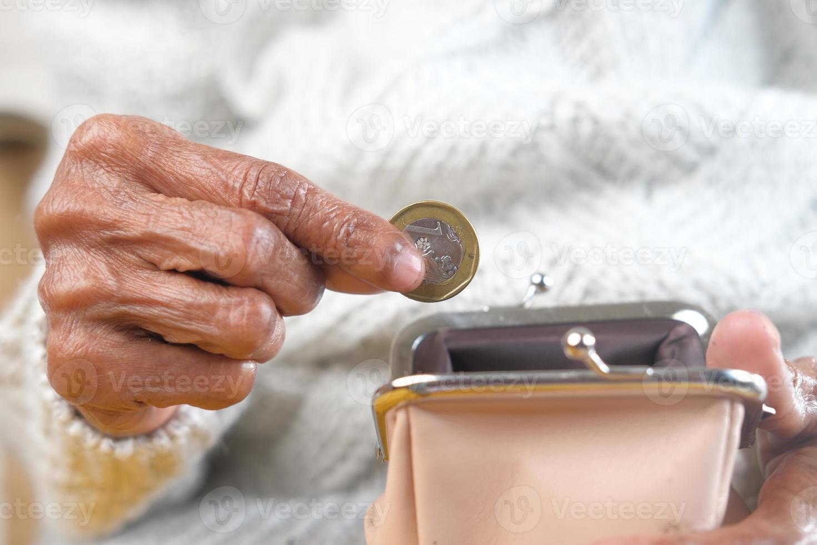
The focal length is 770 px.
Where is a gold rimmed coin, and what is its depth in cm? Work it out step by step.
Pixel: (441, 247)
Edge pixels: (426, 200), (454, 295)
Size in pixels = √((454 − 426)² + (295 − 200)²) = 99 px
Physical size ≈ 2.4 cm
Depth = focal length × physical size ÷ size in pixels = 770 × 2.4 ÷ 99 = 18.7 cm
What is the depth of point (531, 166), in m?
0.248
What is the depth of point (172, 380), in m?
0.173
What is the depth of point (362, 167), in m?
0.261
